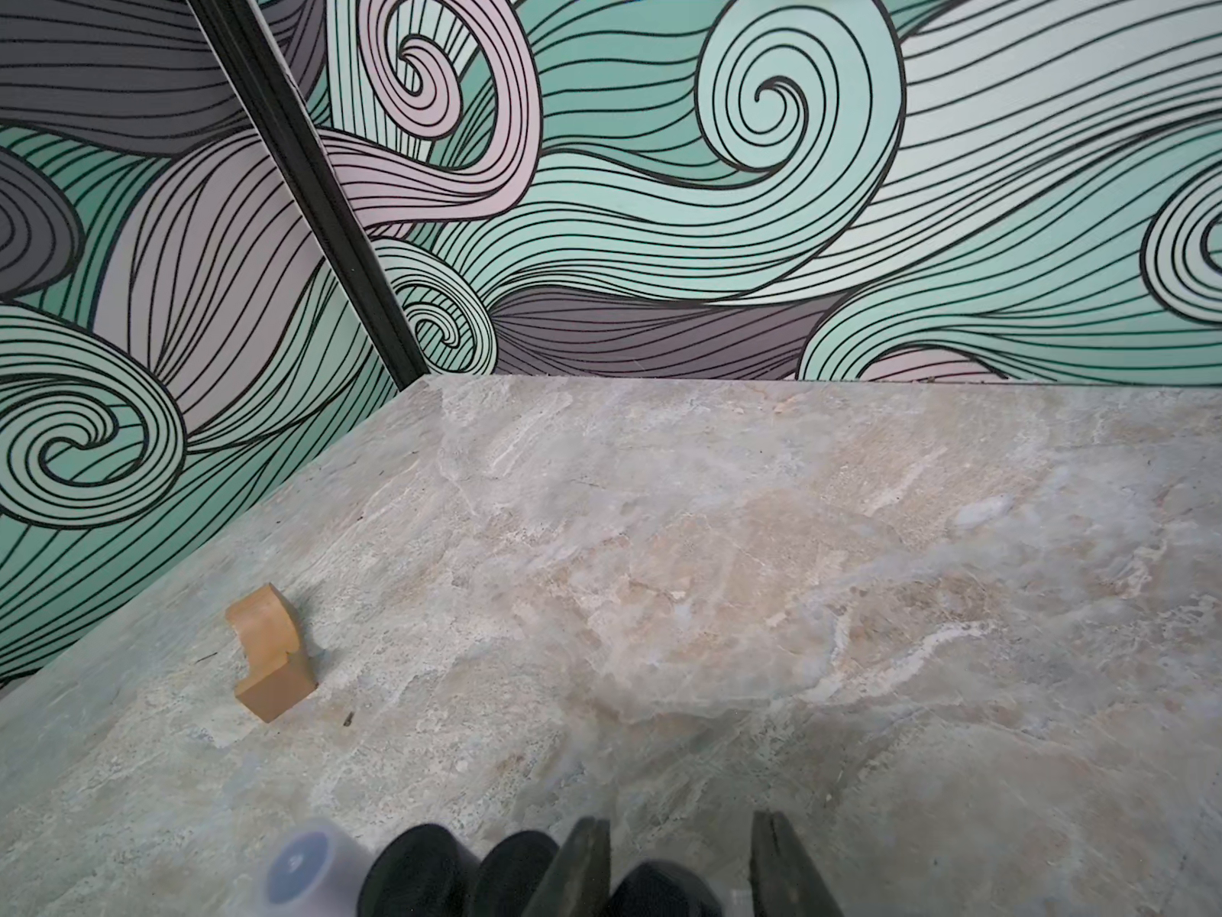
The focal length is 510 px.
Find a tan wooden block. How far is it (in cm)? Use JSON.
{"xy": [280, 682], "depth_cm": 23.7}
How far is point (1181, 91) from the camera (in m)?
0.266
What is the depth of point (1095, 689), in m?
0.188
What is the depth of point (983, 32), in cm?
28.0
